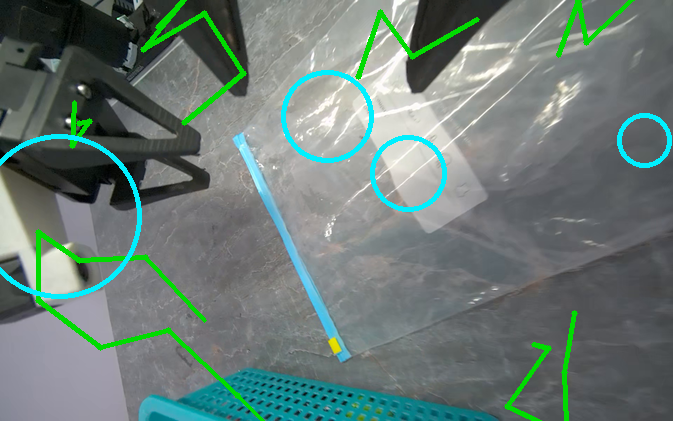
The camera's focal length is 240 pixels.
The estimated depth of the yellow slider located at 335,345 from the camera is 250 mm.
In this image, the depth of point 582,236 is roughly 162 mm.
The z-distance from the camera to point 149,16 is 333 mm.
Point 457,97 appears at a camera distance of 188 mm.
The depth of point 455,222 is 194 mm.
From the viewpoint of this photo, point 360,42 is 218 mm away.
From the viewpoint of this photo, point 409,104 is 204 mm away.
